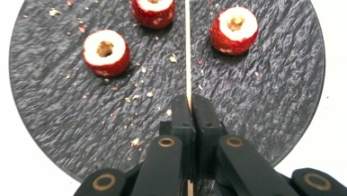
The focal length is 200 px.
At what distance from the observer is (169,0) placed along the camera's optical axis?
0.428 feet

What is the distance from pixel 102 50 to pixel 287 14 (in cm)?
13.2

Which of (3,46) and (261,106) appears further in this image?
(3,46)

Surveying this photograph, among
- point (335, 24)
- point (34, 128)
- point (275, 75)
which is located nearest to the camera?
point (34, 128)

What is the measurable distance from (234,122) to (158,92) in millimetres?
53

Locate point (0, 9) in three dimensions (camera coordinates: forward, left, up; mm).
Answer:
(158, 144, 74)

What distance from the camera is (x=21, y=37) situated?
0.417 feet

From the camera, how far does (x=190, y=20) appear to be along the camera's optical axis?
0.485 feet

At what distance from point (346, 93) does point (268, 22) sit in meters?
0.078

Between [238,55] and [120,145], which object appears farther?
[238,55]

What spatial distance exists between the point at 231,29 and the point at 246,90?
41 mm

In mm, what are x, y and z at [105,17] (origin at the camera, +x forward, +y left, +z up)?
(145, 51, 61)

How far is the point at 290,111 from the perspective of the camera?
0.398 feet

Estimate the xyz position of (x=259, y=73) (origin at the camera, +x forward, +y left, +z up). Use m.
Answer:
(0.134, -0.058, 0.016)

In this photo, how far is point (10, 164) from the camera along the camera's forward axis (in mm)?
126

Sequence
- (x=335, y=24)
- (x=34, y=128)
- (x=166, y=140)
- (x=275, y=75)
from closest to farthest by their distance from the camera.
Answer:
(x=166, y=140), (x=34, y=128), (x=275, y=75), (x=335, y=24)

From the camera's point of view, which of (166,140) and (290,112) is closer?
(166,140)

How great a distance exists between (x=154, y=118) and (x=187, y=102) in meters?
0.036

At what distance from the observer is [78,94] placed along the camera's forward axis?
4.95 inches

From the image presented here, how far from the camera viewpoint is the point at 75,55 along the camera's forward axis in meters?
0.134

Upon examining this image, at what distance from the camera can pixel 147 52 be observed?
14.0 cm

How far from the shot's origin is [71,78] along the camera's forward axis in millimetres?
129
